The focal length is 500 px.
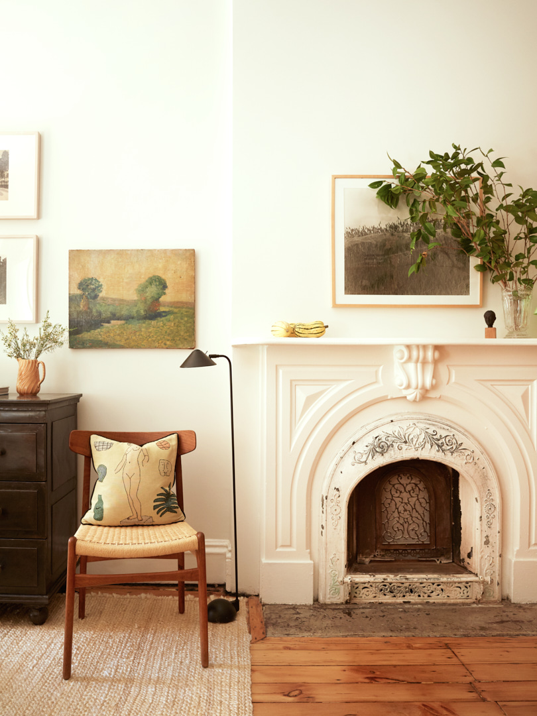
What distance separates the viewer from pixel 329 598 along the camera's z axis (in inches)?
99.0

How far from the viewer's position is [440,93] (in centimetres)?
264

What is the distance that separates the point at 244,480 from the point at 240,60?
2199mm

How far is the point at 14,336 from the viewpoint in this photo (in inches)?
104

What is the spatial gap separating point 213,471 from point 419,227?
1.72m

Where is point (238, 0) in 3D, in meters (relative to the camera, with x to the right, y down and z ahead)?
(-0.15, -1.85, 2.60)

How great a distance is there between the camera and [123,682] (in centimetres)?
189

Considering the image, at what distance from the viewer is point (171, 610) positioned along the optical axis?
2.46 meters

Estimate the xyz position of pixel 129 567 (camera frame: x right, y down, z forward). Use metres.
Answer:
(-0.77, 1.16, 2.79)

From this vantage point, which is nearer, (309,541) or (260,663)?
(260,663)

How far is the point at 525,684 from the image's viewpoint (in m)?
1.91

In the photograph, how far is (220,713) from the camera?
5.65 feet

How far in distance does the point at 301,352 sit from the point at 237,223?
2.47 ft

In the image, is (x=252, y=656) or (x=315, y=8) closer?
(x=252, y=656)

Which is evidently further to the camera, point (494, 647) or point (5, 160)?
point (5, 160)

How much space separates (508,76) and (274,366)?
1.97 metres

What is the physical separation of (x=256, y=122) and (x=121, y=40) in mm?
943

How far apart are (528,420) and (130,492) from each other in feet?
6.58

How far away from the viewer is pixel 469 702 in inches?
70.8

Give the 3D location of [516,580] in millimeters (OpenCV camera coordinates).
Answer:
(1262, 1131, 2547)

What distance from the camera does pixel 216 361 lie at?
279 centimetres
